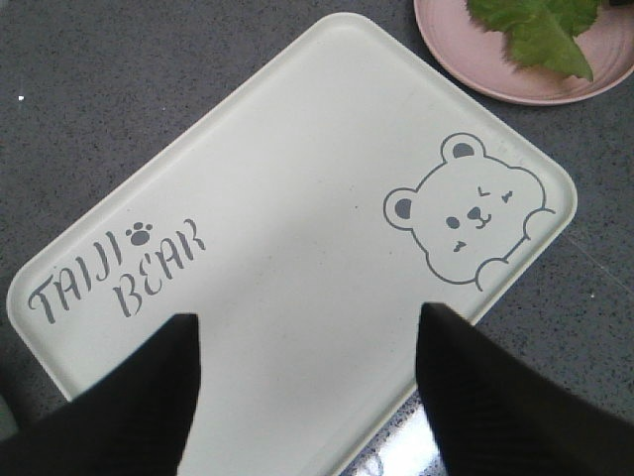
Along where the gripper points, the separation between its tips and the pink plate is 34 cm.
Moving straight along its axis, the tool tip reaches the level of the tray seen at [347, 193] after 27 cm.
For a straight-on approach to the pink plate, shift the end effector 15 cm right and 5 cm up.
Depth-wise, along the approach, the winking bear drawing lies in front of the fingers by 25 cm.
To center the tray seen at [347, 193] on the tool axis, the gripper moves 4 cm right and 6 cm down.
